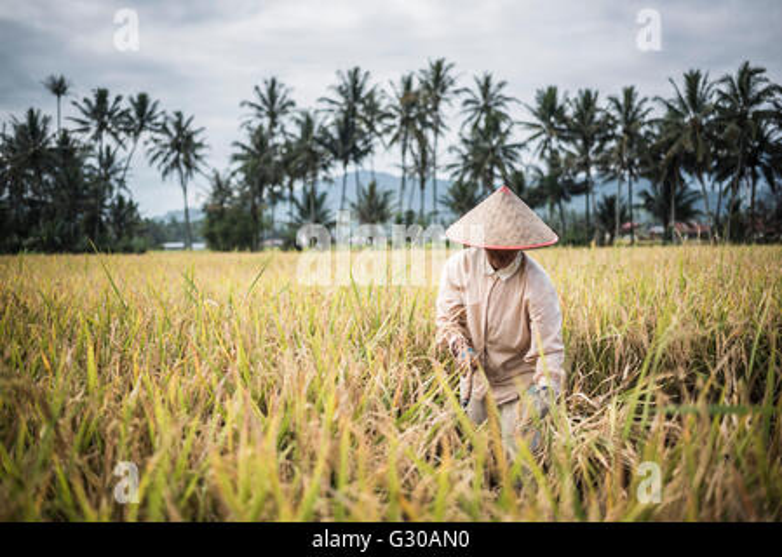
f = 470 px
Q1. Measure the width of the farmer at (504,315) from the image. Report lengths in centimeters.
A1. 48.0 centimeters.

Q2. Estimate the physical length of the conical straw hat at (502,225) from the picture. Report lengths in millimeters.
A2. 376 millimeters.

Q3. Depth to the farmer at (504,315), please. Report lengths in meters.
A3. 1.937 meters.

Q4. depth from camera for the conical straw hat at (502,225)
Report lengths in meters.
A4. 1.776 meters.

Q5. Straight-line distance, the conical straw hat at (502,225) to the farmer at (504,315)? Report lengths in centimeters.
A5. 38.9 centimeters.

